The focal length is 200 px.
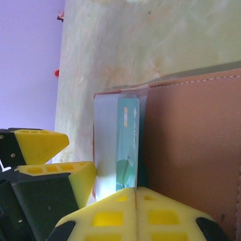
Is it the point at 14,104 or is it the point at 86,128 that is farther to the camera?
the point at 14,104

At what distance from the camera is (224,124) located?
0.220 feet

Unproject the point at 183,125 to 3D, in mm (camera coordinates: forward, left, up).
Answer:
(86, -28, -2)

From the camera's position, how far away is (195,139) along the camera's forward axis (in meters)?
0.079

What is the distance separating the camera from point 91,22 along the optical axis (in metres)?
0.267

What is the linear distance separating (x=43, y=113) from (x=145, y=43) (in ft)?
1.876

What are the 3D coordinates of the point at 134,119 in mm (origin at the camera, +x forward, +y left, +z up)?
(106, -8, 0)

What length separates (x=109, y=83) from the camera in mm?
187

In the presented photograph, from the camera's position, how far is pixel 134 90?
135 mm

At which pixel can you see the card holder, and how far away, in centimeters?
(195, 151), 7.9 centimeters

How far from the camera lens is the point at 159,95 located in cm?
10.2

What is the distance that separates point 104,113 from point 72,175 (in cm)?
5.3

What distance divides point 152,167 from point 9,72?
2.009 feet

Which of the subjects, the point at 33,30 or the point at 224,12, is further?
the point at 33,30

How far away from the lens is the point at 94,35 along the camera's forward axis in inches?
9.71

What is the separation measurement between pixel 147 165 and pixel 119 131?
0.030m

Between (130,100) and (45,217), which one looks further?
(45,217)

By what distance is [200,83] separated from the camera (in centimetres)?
7.8
